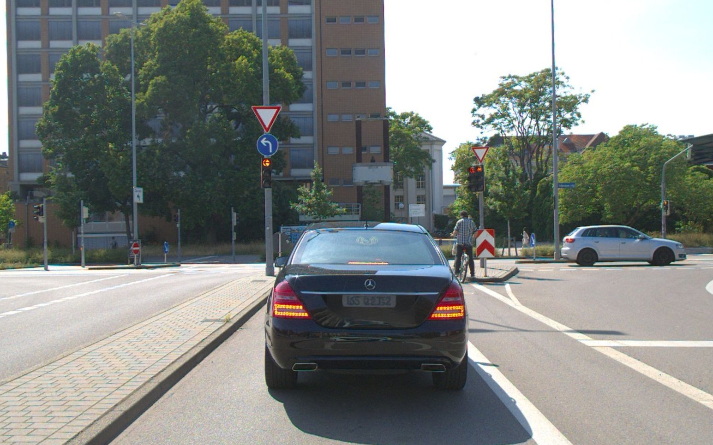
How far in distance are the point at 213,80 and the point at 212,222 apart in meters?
11.6

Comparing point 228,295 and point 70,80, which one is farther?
point 70,80

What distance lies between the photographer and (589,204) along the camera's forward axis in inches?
2184

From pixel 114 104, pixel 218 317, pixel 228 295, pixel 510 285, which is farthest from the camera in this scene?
pixel 114 104

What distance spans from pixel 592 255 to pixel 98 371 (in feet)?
72.2

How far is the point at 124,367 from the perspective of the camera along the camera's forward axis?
7.26 meters

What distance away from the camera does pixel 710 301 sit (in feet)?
48.9

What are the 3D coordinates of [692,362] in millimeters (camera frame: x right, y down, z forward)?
(3795, 1506, 8364)

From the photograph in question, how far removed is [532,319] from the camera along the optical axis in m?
12.2

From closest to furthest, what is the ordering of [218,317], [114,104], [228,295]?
[218,317], [228,295], [114,104]

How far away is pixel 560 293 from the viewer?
16.8 meters

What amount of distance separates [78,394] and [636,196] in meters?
50.1

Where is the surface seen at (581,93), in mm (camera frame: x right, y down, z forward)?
(23092, -12631, 76188)

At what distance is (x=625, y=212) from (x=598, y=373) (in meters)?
49.0

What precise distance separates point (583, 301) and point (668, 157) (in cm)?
3741

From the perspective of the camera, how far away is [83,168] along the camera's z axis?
6343 cm

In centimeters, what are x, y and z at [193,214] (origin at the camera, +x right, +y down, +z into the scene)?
(-1287, -62, 5891)

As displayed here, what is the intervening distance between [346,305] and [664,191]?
4338 cm

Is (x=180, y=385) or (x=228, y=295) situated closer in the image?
(x=180, y=385)

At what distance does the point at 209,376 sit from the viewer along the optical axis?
7.40 meters

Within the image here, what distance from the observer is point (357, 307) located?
5990 mm

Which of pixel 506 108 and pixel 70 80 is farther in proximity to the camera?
pixel 506 108

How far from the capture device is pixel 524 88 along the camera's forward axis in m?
77.1
